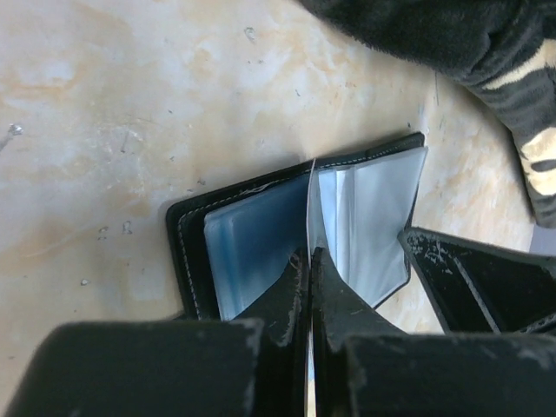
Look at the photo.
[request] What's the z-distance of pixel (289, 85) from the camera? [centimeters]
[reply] 15.1 centimeters.
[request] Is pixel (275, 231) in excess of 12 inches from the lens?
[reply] No.
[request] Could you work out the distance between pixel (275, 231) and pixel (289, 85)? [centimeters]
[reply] 5.9 centimeters.
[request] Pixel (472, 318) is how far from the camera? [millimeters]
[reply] 187 millimeters.
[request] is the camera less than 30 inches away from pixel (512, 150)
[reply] Yes.
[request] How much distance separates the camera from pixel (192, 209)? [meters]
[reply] 0.129 meters.
